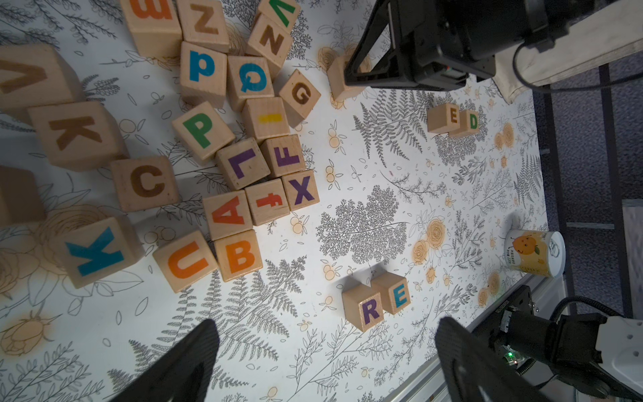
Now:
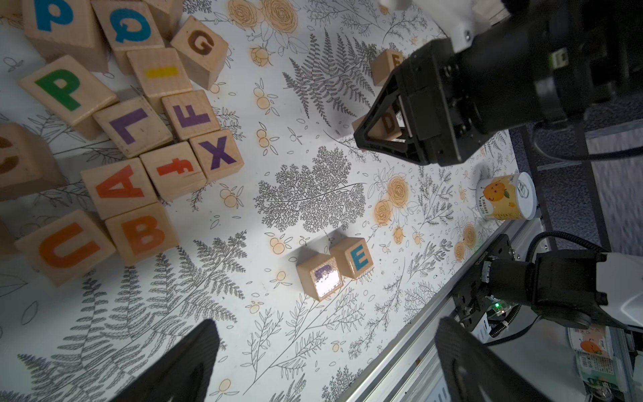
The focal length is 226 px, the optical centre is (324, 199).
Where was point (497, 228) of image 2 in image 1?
[520, 279]
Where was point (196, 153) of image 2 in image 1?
[285, 189]
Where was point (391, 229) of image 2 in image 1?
[425, 268]
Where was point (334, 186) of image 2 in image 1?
[382, 223]
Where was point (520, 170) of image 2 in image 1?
[550, 223]
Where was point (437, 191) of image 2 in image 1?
[470, 236]
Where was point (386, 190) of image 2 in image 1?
[425, 231]
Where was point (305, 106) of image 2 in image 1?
[367, 147]
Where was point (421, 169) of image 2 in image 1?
[458, 214]
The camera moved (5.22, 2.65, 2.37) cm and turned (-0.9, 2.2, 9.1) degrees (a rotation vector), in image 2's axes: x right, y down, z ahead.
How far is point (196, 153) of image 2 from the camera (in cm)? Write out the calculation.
In image 1: (285, 189)
Lens distortion: small
Corrected for the turn = (285, 189) rotated by (0.9, -2.2, -9.1) degrees = (275, 192)
Parallax in x = 275 - 196 = 79 px
Pixels from centre = 275 - 324 = -49 px
Depth = (focal length * move right - pixels from centre * move ahead) / parallax = (226 * 5.22 - (-49) * 2.37) / 79 = (1179.72 - (-116.13)) / 79 = 1295.85 / 79 = 16.4 cm
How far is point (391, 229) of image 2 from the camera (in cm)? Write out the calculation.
In image 1: (425, 268)
Lens distortion: small
Corrected for the turn = (425, 268) rotated by (0.9, -2.2, -9.1) degrees = (423, 247)
Parallax in x = 423 - 391 = 32 px
Pixels from centre = 423 - 324 = 99 px
Depth = (focal length * move right - pixels from centre * move ahead) / parallax = (226 * 5.22 - 99 * 2.37) / 32 = (1179.72 - 234.63) / 32 = 945.09 / 32 = 29.5 cm
